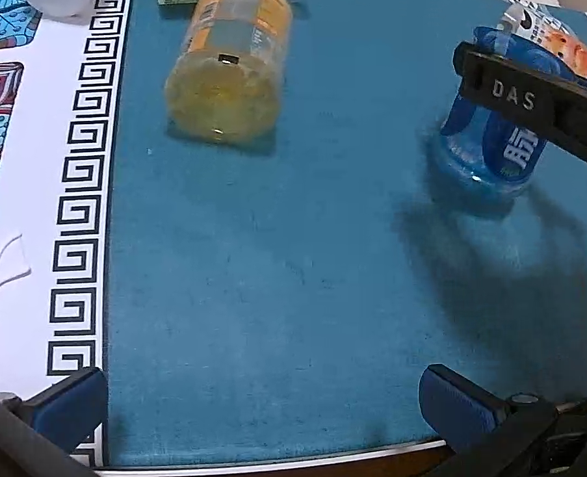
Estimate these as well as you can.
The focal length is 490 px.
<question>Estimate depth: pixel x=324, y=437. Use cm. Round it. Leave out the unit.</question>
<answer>20</answer>
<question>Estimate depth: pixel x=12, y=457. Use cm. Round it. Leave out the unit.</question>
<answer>7</answer>
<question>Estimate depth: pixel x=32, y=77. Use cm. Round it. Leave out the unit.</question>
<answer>27</answer>
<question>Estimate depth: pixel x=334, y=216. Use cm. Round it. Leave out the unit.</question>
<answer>26</answer>
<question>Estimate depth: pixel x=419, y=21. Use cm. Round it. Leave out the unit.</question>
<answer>39</answer>
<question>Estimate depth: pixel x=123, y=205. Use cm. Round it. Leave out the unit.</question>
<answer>24</answer>
